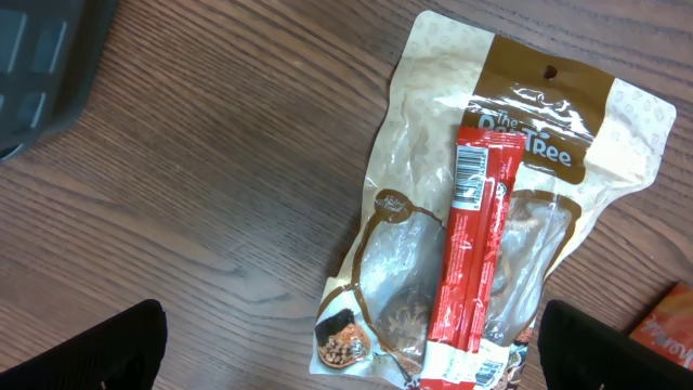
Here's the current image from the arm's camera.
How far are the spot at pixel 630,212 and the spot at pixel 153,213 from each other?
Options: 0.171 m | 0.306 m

0.306 m

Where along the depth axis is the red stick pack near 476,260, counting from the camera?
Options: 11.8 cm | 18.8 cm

18.8 cm

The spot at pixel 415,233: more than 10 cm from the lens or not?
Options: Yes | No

Yes

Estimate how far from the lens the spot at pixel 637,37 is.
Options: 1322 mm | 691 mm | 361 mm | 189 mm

189 mm

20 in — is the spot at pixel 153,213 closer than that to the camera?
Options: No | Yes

Yes

